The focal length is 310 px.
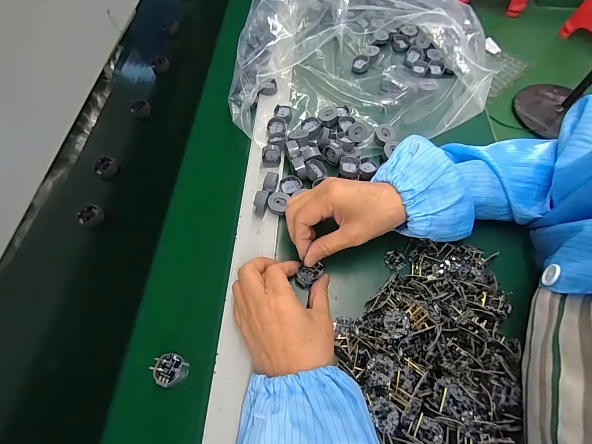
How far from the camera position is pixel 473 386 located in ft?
0.87

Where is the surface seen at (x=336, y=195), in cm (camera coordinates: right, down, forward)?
(3.8, -2.5, 28.9)

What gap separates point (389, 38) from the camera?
0.53 meters

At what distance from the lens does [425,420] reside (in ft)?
0.84

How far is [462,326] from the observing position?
0.987ft

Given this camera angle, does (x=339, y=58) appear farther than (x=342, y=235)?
Yes

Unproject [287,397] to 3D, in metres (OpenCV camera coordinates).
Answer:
(-0.006, 0.131, 0.227)

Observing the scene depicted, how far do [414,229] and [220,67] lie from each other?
1.36 metres

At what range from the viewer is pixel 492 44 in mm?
1639

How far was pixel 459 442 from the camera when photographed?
0.823ft

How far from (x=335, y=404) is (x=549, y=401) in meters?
0.16

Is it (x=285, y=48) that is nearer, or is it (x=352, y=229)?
(x=352, y=229)

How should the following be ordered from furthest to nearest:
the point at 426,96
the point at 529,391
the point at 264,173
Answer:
the point at 426,96, the point at 264,173, the point at 529,391

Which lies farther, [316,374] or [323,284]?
[323,284]

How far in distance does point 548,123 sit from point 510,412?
1583mm

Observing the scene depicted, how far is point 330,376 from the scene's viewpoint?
0.786 feet

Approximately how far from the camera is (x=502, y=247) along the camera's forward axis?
0.36m

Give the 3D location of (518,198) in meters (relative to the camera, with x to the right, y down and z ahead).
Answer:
(0.233, -0.025, 0.326)

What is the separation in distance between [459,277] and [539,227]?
11.1 cm

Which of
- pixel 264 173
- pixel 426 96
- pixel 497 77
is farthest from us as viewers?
pixel 497 77

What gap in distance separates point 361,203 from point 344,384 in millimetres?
155

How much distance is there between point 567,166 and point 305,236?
0.818 feet

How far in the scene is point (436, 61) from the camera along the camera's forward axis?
50.0 centimetres
